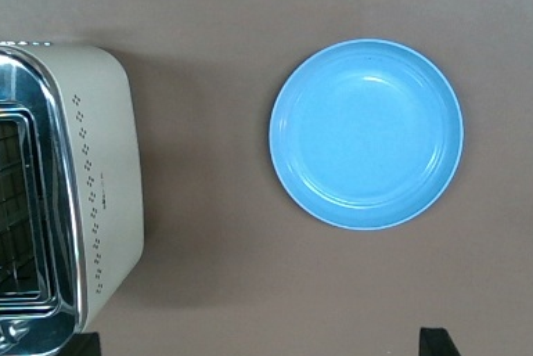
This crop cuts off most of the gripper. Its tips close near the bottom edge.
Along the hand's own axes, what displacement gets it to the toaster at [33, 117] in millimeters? left by 183 mm, up by 57 mm, forward by 231 mm
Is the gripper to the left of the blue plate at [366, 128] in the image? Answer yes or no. yes
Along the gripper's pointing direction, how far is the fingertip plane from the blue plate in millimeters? 407 mm
